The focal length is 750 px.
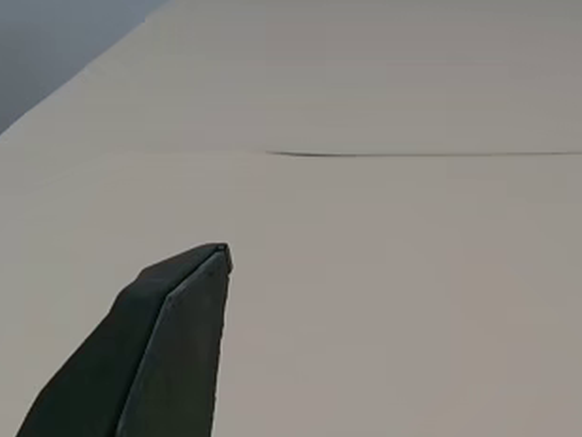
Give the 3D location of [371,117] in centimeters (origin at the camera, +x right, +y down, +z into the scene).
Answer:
(5.2, -6.5, 48.0)

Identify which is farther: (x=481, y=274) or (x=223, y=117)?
(x=223, y=117)

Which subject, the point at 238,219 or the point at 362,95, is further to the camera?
the point at 362,95

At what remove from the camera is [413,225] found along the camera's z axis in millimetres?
351

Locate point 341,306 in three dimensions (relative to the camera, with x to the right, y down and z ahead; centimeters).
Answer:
(2.1, 3.5, 29.8)

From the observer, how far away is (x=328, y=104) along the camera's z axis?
506mm

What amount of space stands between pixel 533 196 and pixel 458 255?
0.07 metres

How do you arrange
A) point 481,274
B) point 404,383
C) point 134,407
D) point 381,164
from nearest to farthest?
point 134,407 < point 404,383 < point 481,274 < point 381,164

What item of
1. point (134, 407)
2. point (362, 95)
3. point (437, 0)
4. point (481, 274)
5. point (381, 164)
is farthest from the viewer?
point (437, 0)

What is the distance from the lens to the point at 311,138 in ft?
1.49

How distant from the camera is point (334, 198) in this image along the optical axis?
0.38 metres

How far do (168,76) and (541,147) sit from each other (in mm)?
294

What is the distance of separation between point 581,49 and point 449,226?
0.32 meters

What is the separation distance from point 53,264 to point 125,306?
0.26 meters

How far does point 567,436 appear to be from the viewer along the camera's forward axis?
0.23 metres

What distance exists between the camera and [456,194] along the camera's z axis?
1.233ft

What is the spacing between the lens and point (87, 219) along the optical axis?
381mm

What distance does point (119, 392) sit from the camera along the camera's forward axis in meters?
0.09

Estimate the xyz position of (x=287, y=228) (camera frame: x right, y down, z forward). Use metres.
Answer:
(-0.001, 0.005, 0.358)

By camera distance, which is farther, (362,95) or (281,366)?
(362,95)

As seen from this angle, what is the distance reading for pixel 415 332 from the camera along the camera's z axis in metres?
0.28

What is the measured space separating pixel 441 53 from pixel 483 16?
13.9 cm

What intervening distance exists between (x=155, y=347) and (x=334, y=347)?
186 mm
